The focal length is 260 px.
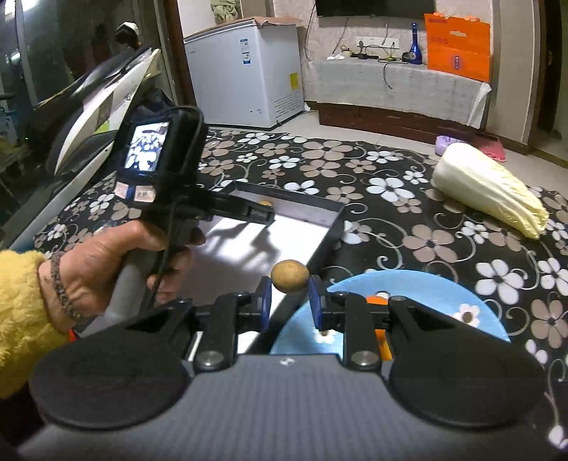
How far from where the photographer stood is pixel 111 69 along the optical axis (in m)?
0.852

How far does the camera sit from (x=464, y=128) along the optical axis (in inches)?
51.42

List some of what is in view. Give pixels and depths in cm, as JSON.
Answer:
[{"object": "napa cabbage", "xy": [489, 193], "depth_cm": 28.5}, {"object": "blue plate", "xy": [425, 291], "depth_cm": 21.5}]

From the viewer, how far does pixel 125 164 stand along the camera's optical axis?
196 millimetres

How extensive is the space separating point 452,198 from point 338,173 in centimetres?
19.8

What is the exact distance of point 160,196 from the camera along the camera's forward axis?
0.181 m

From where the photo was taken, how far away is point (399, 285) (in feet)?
0.739

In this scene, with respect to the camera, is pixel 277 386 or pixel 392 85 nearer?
pixel 277 386

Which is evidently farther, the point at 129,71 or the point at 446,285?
the point at 129,71

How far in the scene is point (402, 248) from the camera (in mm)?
295

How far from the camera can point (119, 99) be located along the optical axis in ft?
3.030

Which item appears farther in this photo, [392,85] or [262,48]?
[262,48]

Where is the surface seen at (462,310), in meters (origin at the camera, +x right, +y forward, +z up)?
(0.158, 0.192, -0.084)

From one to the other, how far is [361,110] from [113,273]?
5.893ft

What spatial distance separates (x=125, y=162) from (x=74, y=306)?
0.134 meters

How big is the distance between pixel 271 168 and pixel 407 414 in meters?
0.468

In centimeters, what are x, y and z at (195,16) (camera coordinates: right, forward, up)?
(-83.0, 173.8, 180.9)

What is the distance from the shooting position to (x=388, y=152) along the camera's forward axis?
0.488 meters
